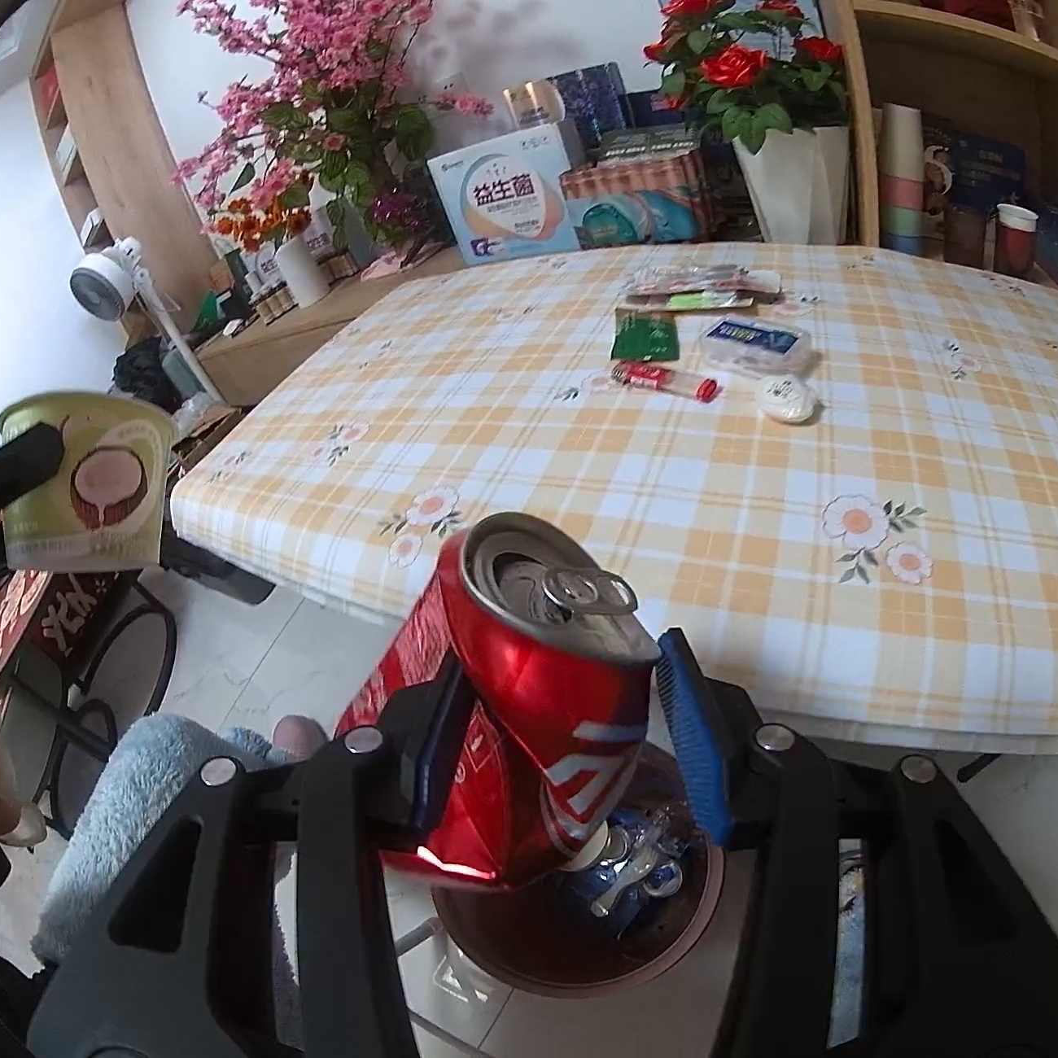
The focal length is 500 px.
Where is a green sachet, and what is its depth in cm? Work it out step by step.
Pixel: (645, 334)
Edge pixels: (615, 334), (678, 337)
Size in pixels = √((678 − 615)² + (337 − 334)²) = 63 px
Physical size ≈ 5.5 cm
Distance = focal length × physical size ÷ size in pixels = 500 × 5.5 ÷ 63 = 43.7 cm
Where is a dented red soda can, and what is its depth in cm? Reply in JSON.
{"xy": [527, 717], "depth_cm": 8.9}
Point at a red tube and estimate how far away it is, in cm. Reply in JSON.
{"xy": [666, 379], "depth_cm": 36.0}
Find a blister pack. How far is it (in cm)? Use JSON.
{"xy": [755, 343], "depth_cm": 33.7}
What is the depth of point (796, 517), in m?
0.26
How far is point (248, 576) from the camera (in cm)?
104.9
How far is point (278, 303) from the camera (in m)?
1.18
